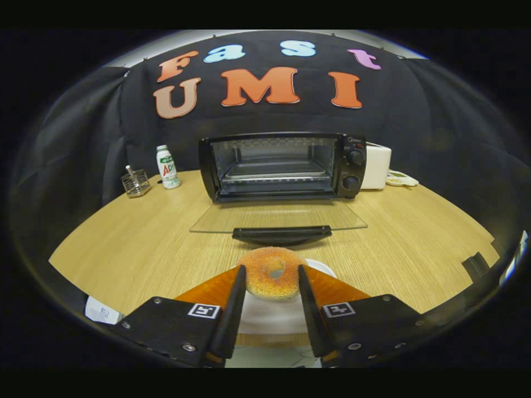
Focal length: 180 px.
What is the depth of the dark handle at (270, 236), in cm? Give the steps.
True size ≈ 14.7 cm
Edges: (233, 238), (331, 235)
Apparent size = √((331 − 233)² + (238 − 235)²) = 98 px
Depth = focal length × true size / apparent size = 180 × 14.7 / 98 = 27.0 cm
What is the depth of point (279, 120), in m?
0.784
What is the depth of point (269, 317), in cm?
16.3
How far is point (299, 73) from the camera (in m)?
0.629
